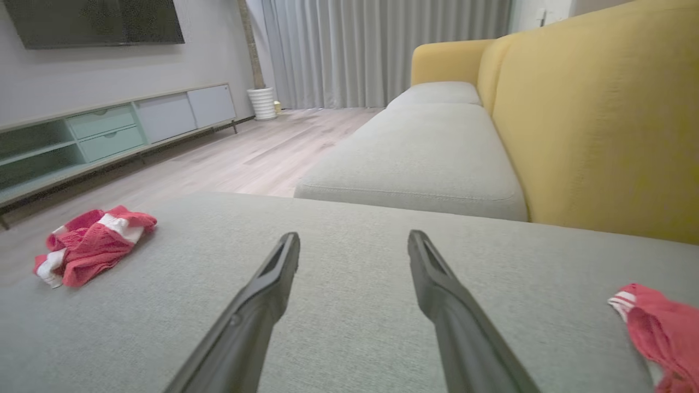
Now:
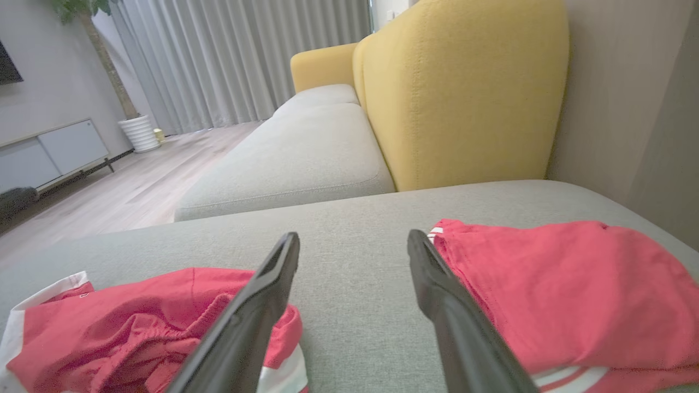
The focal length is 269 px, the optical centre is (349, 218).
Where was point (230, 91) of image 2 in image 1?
[346, 75]
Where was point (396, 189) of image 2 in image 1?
[531, 216]
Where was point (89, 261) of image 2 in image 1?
[233, 218]
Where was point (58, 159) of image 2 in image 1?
[197, 114]
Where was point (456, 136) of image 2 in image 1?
[640, 175]
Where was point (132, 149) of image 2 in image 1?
[253, 116]
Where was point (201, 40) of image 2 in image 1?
[331, 23]
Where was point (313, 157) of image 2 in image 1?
[439, 160]
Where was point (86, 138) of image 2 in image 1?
[222, 101]
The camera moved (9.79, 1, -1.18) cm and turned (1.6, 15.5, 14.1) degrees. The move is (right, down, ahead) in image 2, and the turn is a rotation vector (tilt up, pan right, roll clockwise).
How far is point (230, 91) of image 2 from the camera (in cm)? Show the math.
Match in image 1: (346, 75)
Lens distortion: small
Without the rotation = (346, 75) rotated by (-1.6, -15.5, -14.1) degrees = (236, 91)
Shift in x = 236 - 230 = 6 px, too small to triangulate
Estimated depth ≈ 346.7 cm
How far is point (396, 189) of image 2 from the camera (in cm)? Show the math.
Match in image 1: (531, 216)
Lens distortion: small
Without the rotation = (531, 216) rotated by (-1.6, -15.5, -14.1) degrees = (436, 193)
Shift in x = 436 - 396 = 40 px
Pixels from centre = 436 - 349 = 87 px
Depth = (focal length × move right - pixels from centre × move ahead) / shift = (269 × 9.79 - 87 × (-1.18)) / 40 = (2633.51 - (-102.66)) / 40 = 2736.17 / 40 = 68.4 cm
